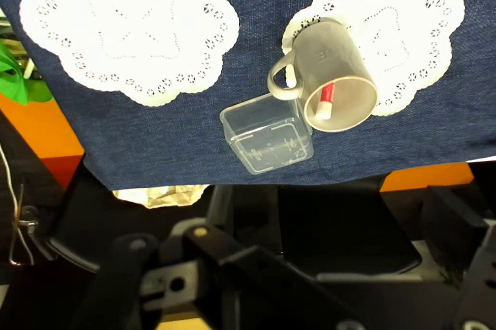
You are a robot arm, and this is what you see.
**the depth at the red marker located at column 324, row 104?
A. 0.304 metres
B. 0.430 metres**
B.

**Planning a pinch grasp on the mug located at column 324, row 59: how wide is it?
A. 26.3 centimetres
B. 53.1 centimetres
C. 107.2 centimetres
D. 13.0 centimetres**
D.

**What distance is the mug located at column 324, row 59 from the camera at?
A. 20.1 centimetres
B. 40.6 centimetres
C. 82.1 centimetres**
B.

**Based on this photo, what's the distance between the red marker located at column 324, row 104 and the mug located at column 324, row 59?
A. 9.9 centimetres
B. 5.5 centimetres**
B.

